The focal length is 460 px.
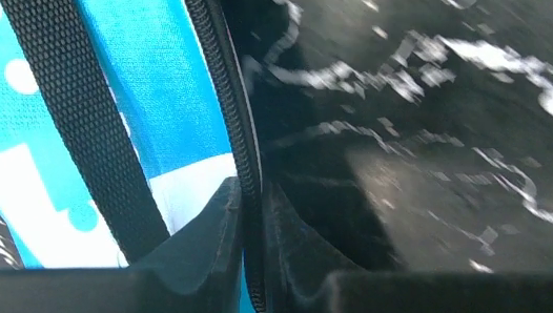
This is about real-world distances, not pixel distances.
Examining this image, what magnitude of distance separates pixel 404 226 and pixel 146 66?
100mm

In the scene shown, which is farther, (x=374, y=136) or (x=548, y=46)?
(x=374, y=136)

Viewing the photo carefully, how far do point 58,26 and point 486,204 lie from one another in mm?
138

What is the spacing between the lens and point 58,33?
12.4 centimetres

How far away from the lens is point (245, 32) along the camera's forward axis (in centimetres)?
14.7

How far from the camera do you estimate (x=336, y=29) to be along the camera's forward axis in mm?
135

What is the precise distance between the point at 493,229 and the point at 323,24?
3.30 inches

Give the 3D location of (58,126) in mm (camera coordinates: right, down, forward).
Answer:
(-65, -9, 133)

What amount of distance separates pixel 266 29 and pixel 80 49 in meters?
0.06

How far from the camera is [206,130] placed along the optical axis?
5.46 inches

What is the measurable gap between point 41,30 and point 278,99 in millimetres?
75

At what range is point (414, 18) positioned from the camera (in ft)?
0.41

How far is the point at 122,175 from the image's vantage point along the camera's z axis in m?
0.14

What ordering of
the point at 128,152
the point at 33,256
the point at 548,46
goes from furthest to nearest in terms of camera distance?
the point at 33,256
the point at 128,152
the point at 548,46

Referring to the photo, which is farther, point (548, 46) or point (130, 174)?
point (130, 174)

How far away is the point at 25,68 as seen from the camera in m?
0.13

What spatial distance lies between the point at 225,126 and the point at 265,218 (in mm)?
33

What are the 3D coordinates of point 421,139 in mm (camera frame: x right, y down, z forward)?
(44, -5, 142)

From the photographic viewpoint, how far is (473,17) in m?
0.12

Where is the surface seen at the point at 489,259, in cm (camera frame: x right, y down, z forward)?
(7.0, 3.4, 15.4)

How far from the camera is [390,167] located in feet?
0.49

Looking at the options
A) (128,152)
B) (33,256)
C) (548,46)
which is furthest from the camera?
(33,256)

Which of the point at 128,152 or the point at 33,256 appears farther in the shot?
the point at 33,256
